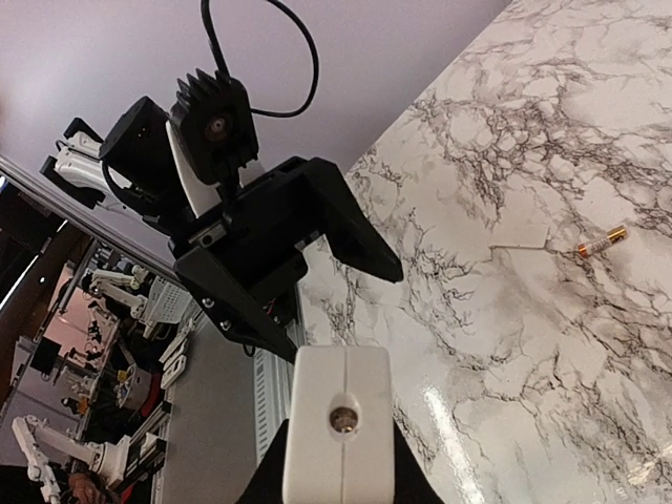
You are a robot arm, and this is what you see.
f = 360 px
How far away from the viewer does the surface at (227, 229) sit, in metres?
0.20
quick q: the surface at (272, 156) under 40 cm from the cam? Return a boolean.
False
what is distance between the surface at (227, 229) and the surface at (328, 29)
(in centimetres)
56
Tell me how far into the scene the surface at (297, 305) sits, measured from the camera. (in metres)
0.56
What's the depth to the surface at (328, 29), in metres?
0.59
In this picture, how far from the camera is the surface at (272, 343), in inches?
6
